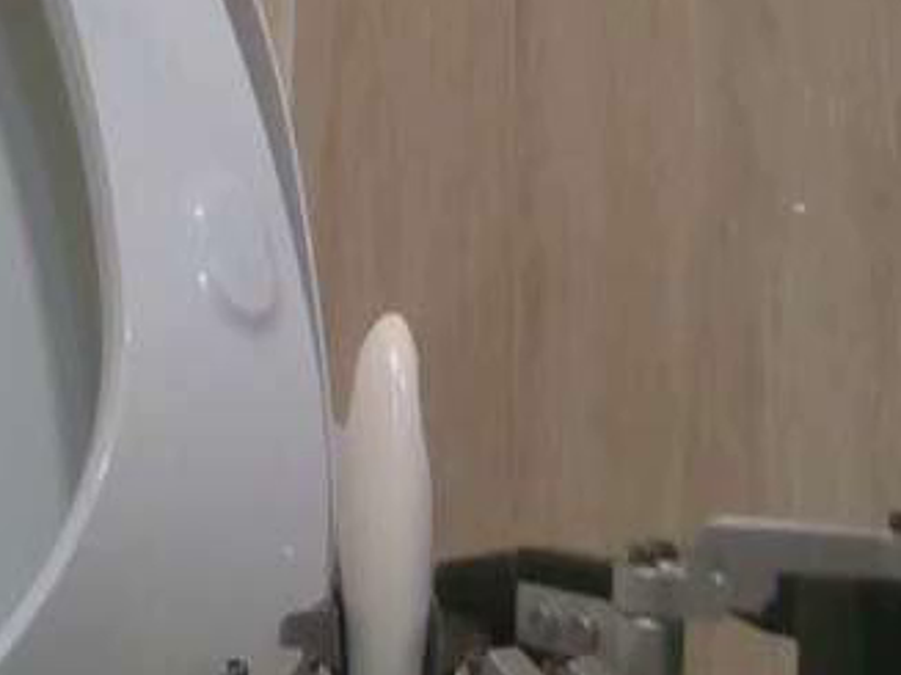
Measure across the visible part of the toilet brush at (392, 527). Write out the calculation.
Physical span ≈ 2.1 cm
Edge pixels: (338, 529), (432, 526)
Span in the image = √((432 − 338)² + (529 − 526)²) = 94 px
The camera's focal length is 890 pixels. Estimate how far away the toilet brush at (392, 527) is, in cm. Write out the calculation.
Depth = focal length × physical span ÷ span in the image = 890 × 2.1 ÷ 94 = 19.9 cm
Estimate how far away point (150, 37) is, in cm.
31.4
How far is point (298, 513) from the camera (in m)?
0.301
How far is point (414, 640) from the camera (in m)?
0.194
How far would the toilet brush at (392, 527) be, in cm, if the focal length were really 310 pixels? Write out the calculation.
Depth = focal length × physical span ÷ span in the image = 310 × 2.1 ÷ 94 = 6.9 cm
